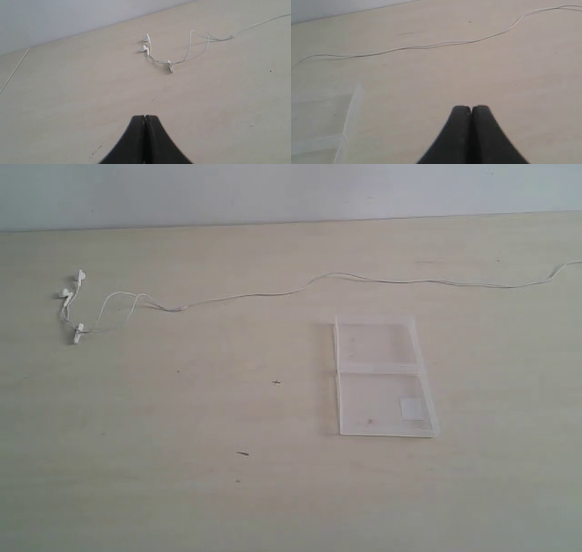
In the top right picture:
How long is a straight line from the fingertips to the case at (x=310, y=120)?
Close to 36 cm.
